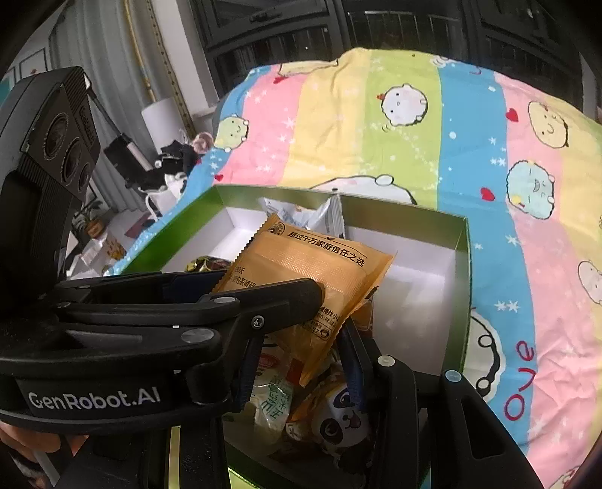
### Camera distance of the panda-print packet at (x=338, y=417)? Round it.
9 cm

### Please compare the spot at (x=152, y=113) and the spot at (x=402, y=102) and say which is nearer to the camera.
the spot at (x=402, y=102)

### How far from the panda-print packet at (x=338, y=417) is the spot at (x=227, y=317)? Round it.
7 cm

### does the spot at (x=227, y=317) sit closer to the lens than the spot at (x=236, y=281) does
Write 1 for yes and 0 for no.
1

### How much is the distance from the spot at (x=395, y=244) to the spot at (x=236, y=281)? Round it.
14 cm

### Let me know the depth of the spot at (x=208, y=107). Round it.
93 cm

